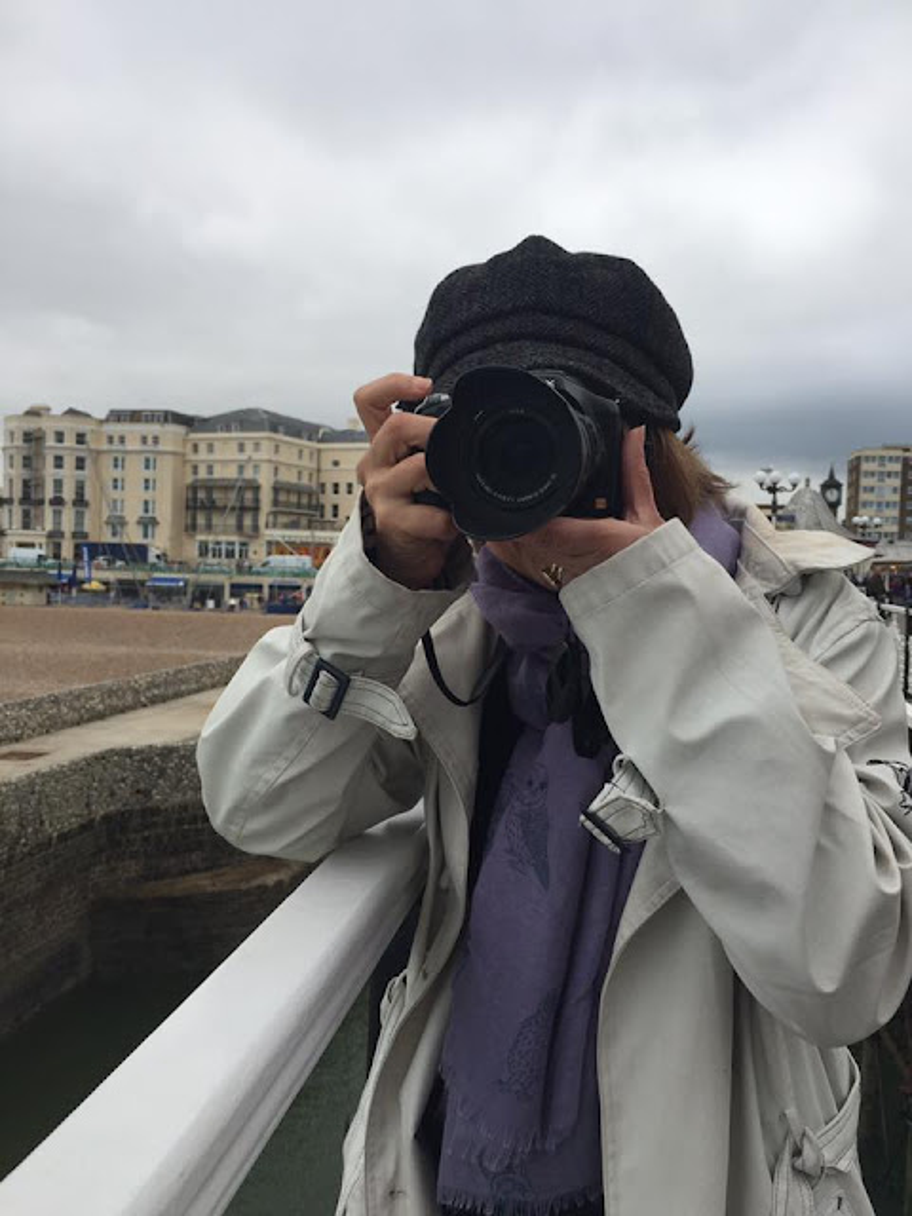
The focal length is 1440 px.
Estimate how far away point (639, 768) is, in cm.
116.7
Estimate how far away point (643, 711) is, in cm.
117.3
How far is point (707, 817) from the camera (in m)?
1.138
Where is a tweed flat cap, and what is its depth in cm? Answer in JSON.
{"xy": [561, 327], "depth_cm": 134.0}
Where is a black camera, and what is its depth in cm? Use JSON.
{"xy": [521, 451], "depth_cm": 120.8}
